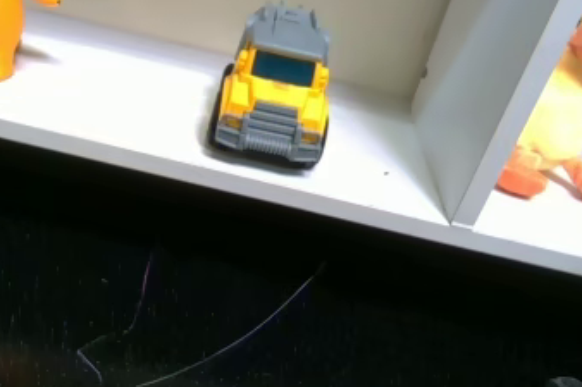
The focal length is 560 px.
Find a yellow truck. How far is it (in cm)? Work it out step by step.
Position in the image: (274, 85)
Edge pixels: (224, 70), (328, 95)
Span in pixels = √((328 − 224)² + (95 − 70)²) = 107 px
Actual span ≈ 5.8 cm
Depth = focal length × actual span / span in pixels = 560 × 5.8 / 107 = 30.4 cm
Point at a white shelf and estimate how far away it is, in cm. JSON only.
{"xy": [126, 148], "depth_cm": 29.8}
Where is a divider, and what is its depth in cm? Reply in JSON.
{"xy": [505, 50], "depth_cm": 28.5}
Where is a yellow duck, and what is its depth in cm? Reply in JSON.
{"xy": [574, 95], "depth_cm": 34.4}
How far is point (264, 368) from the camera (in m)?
0.312
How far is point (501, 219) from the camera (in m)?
0.321
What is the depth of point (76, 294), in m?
0.332
